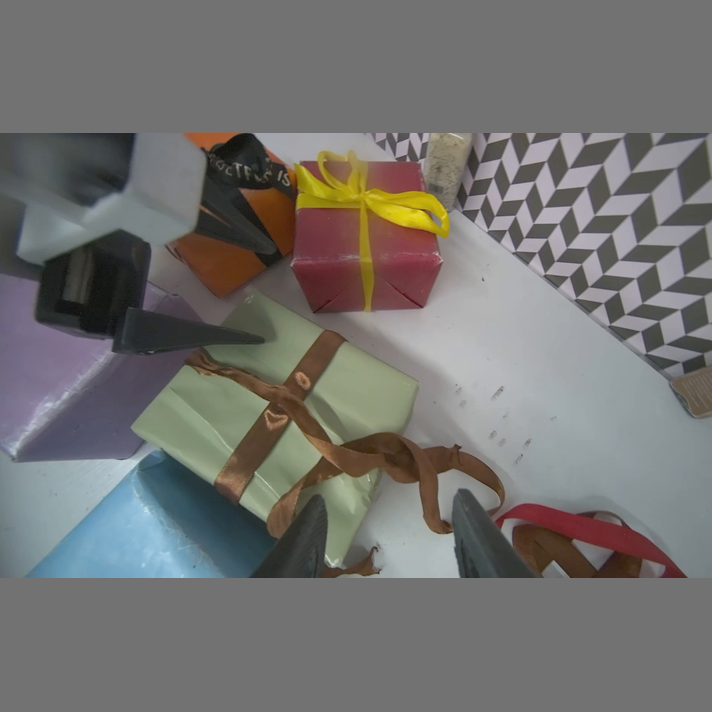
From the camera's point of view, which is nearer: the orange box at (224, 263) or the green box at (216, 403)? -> the green box
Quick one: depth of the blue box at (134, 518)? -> 0.148 metres
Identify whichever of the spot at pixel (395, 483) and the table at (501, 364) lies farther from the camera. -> the table at (501, 364)
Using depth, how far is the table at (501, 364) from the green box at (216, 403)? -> 0.302 metres
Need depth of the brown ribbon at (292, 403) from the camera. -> 0.186 metres
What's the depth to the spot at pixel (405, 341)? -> 0.303 metres
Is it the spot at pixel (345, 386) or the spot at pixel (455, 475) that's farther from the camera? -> the spot at pixel (455, 475)
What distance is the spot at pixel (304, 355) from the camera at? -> 0.205 metres
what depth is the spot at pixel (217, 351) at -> 0.206 metres
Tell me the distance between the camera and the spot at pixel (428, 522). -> 0.200 metres
